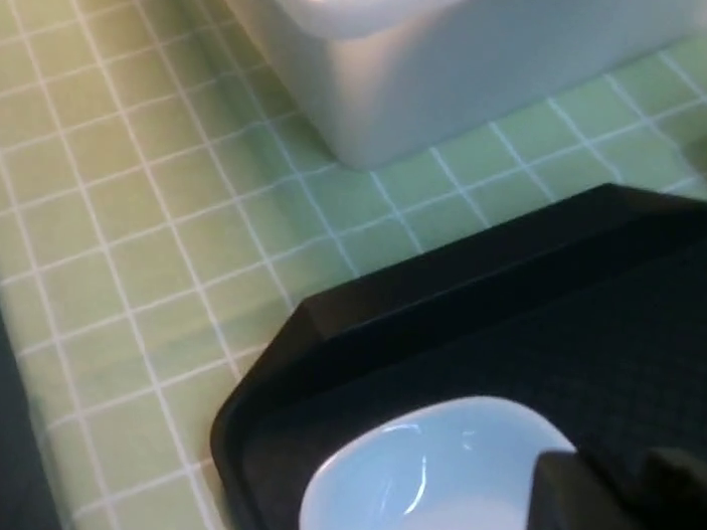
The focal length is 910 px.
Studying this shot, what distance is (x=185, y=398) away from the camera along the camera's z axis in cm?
43.6

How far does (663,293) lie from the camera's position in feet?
1.467

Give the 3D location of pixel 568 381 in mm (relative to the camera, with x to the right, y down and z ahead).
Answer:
(97, 53, 429)

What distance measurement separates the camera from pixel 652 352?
1.415ft

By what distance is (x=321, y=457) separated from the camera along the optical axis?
415mm

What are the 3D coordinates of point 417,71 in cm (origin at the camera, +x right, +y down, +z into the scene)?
(3.0, -9.1, 43.8)

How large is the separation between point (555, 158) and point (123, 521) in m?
0.291

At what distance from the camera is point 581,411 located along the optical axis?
16.50 inches

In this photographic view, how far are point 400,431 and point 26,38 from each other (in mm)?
366

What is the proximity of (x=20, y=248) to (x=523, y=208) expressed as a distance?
0.271 meters

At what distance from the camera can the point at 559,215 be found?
0.440 meters

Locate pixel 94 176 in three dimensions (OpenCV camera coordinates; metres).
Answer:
(-0.148, -0.051, 0.511)

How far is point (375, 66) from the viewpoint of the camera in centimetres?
42.0

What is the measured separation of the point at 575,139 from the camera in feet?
1.670

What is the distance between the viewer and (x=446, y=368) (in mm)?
437

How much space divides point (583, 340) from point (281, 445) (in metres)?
0.149

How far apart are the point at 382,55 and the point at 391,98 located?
0.119 ft
